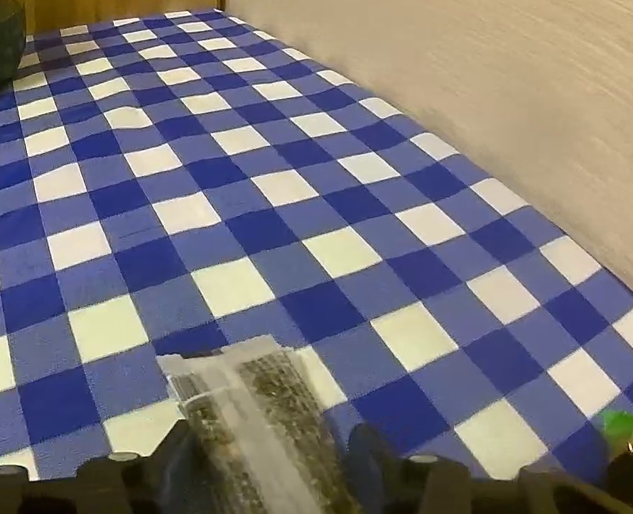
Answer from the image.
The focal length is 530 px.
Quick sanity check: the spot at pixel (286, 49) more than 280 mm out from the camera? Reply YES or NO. YES
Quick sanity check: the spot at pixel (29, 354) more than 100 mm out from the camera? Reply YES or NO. YES
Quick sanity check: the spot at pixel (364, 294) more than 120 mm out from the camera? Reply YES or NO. YES
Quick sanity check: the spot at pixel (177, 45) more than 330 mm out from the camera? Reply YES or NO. YES
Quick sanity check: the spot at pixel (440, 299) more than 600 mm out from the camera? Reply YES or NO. NO
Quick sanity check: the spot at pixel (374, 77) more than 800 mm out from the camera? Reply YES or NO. NO
